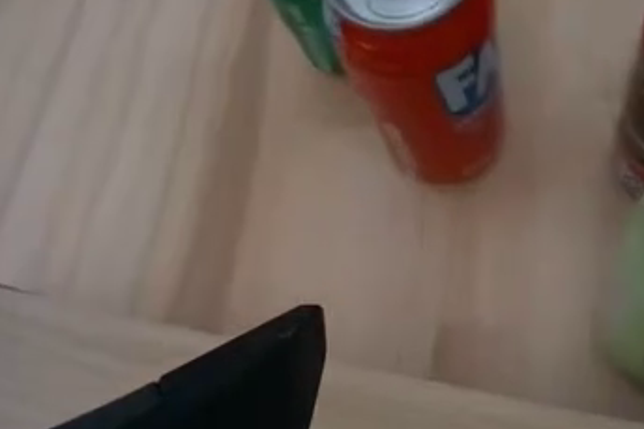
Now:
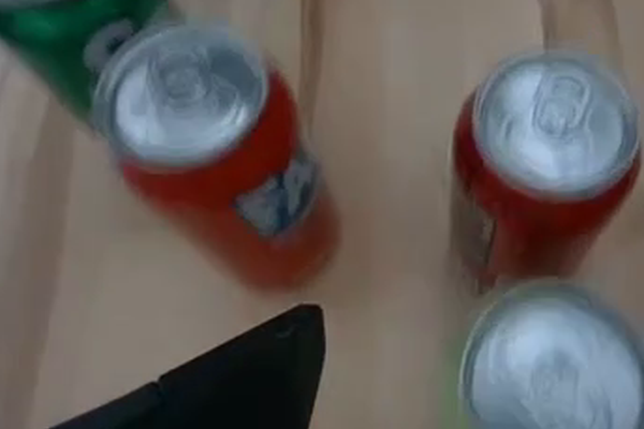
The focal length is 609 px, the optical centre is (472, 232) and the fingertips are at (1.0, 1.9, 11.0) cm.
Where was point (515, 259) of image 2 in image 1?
out of view
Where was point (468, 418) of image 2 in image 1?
out of view
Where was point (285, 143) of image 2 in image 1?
[484, 25]
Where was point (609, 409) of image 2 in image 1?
out of view
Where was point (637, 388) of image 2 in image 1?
out of view
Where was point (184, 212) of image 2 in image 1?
[384, 90]
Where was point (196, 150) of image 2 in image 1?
[409, 20]
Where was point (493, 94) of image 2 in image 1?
out of view
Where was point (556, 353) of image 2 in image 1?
out of view
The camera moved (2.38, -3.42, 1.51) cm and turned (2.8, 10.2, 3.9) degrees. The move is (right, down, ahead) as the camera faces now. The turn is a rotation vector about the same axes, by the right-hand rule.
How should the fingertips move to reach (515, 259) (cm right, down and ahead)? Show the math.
In image 1: out of view, so can't triangulate
Depth ≈ 22.6 cm
Right of the camera = (x − centre x) × depth ÷ focal length = (515 − 472) × 22.6 ÷ 609 = 1.6 cm
Down from the camera = (y − centre y) × depth ÷ focal length = (259 − 232) × 22.6 ÷ 609 = 1.0 cm
From the fingertips = (right, down, depth) − fingertips = (1.6, 1.0, 22.6) − (1.0, 1.9, 11.0) = (0.6, -0.9, 11.6) cm
Is that point where the fingertips would close? no
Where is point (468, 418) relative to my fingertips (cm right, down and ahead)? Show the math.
In image 1: out of view, so can't triangulate
Depth ≈ 16.2 cm
Right of the camera = (x − centre x) × depth ÷ focal length = (468 − 472) × 16.2 ÷ 609 = -0.1 cm
Down from the camera = (y − centre y) × depth ÷ focal length = (418 − 232) × 16.2 ÷ 609 = 4.9 cm
From the fingertips = (right, down, depth) − fingertips = (-0.1, 4.9, 16.2) − (1.0, 1.9, 11.0) = (-1.1, 3.0, 5.2) cm
Is that point where the fingertips would close? no
